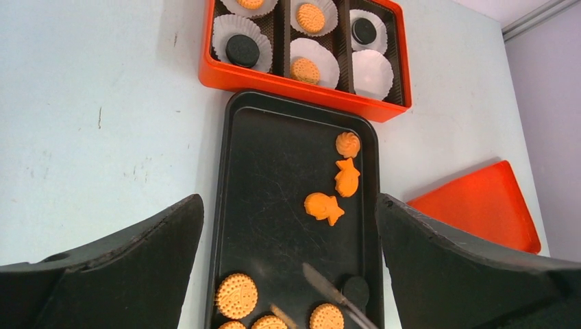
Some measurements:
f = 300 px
Prompt: Teleop check — nudging the hand 3.6 in forward, would it still be short of the orange box at (223,75)? (yes/no)
Response: yes

Prompt: Lateral shift needed to align the end effector with the orange cookie at (236,298), in inches? Reply in plain English.
Response: Close to 2.4 in left.

Prompt: Work out how far left or right the tray at (281,155) is from the claw. (Unit: inches) Reply in plain English.
Response: 0.5 in left.

Prompt: How much do the fingers need to go left or right to get in line with the orange box at (223,75), in inches? Reply in plain English.
Response: Looks like 3.2 in left.

Prompt: What's the distance from my viewpoint to the orange cookie at (236,298), in inches? Reply in plain English.
Response: Approximately 13.2 in.

